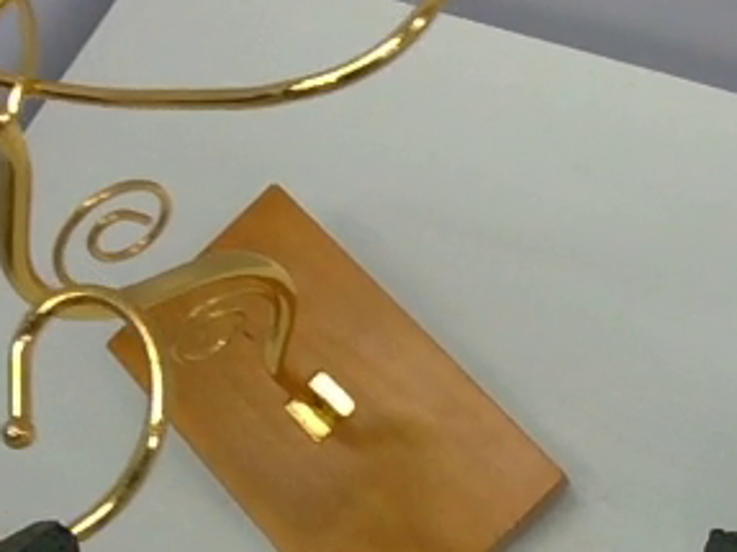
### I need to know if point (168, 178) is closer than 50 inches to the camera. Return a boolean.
true

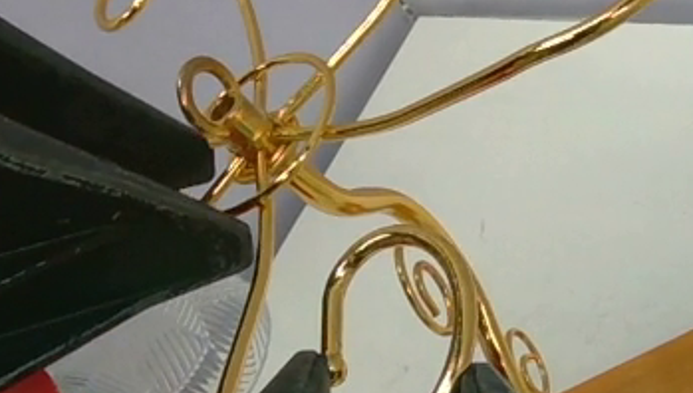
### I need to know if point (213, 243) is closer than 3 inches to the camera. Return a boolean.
false

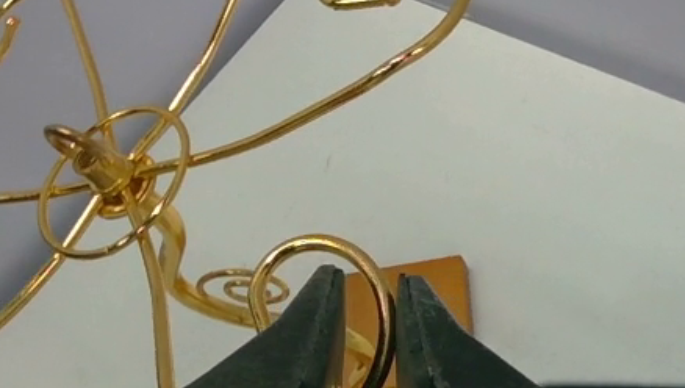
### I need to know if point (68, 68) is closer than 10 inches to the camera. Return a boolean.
false

